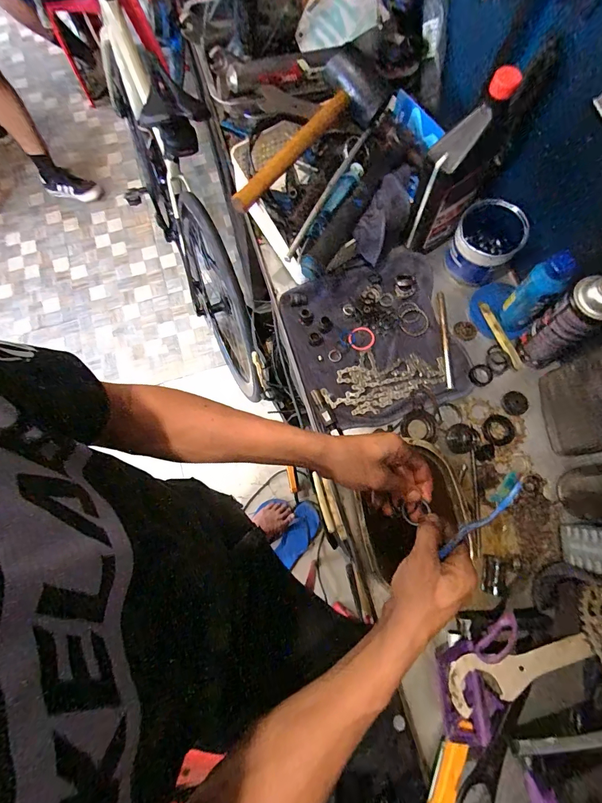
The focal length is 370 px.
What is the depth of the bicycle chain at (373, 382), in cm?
59.8
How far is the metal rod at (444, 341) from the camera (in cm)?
62.3
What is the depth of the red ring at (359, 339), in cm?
62.2
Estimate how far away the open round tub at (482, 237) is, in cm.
61.6
